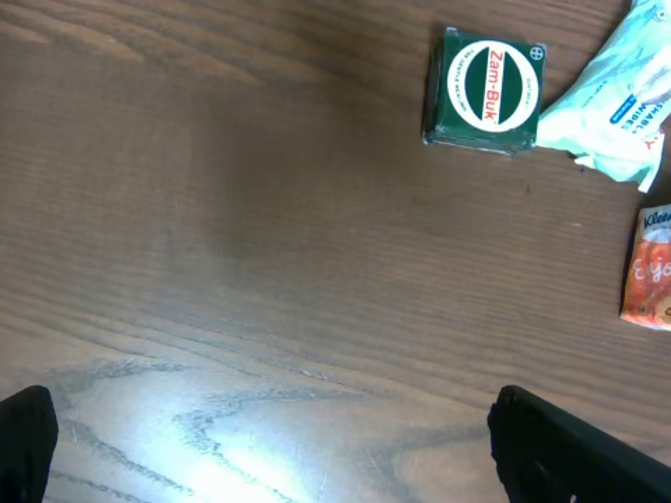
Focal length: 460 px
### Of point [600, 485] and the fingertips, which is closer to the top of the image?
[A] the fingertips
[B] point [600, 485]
A

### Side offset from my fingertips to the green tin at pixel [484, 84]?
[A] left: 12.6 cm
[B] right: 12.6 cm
B

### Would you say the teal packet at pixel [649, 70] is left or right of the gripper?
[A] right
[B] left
A

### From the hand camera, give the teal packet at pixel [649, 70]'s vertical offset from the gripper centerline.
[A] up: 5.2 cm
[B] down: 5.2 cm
A

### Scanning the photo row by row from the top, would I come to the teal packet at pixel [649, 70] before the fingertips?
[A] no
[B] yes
B

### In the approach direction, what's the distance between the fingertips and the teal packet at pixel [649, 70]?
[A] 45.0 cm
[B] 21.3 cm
B

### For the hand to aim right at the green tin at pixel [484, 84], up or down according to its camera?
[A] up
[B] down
A

